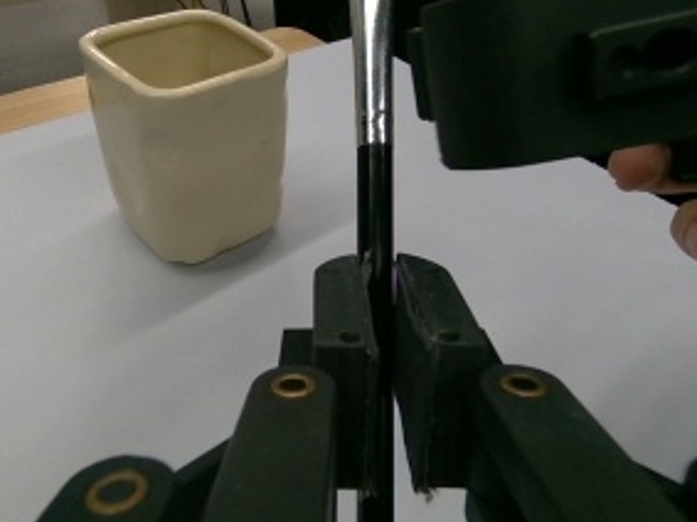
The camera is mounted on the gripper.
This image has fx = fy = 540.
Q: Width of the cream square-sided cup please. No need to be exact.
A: About 4 inches
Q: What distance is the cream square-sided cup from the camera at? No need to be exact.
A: About 12 inches
